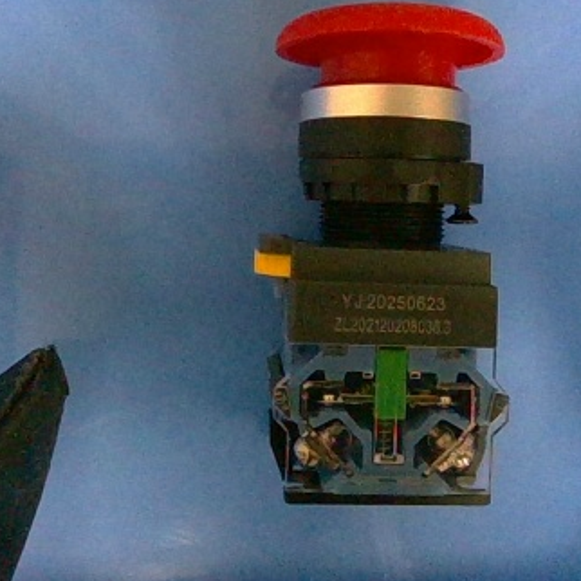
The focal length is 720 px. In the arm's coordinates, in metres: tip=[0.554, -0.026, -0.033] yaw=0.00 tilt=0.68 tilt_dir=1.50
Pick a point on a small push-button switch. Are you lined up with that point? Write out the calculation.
Small push-button switch: pixel (390, 304)
Where the gripper would land if it went straight down: (343, 355)
Offset right in the picture ≈ 0.006 m
Offset up in the picture ≈ 0.008 m
Picture right, in the arm's axes = (cos(yaw), sin(yaw)) = (cos(0.00), sin(0.00)) = (1.000, 0.000)
Picture up, in the arm's axes = (-sin(yaw), cos(yaw)) = (0.000, 1.000)
Move = offset right × picture right + offset up × picture up = 0.006 × (1.000, 0.000) + 0.008 × (0.000, 1.000) = (0.006, 0.008) m
New position = tip + move = (0.554, -0.026) + (0.006, 0.008) = (0.560, -0.018) m
Distance to move = √(0.006² + 0.008²) = 0.010 m
Lined up (within 0.02 m)? 0.010 < 0.02, so yes
